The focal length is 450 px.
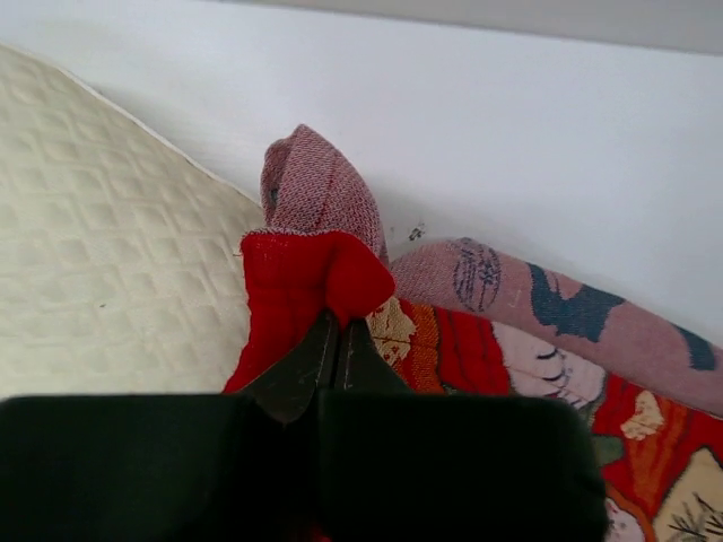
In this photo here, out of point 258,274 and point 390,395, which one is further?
point 258,274

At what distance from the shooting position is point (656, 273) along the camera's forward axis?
0.309 meters

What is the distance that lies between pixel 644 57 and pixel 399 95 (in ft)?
0.607

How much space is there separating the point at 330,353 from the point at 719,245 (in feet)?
1.122

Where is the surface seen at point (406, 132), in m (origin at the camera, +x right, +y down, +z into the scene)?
(0.028, -0.090, 0.280)

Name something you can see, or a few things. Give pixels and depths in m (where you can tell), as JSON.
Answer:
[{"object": "quilted pillow", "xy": [103, 260]}, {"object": "pillowcase", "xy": [322, 277], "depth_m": 0.137}]

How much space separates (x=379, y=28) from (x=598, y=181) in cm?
17.9

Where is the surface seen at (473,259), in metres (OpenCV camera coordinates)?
(0.070, -0.010, 0.276)

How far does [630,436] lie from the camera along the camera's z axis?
27.6 cm

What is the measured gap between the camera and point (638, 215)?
30.8 cm

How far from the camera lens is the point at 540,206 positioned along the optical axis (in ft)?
0.967

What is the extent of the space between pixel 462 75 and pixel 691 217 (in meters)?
0.195

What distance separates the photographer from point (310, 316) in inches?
5.59

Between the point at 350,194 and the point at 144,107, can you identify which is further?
the point at 144,107

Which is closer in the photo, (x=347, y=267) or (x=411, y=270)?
(x=347, y=267)

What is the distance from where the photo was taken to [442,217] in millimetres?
283

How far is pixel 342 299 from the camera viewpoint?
0.135m

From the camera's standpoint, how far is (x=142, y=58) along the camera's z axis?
0.828 ft
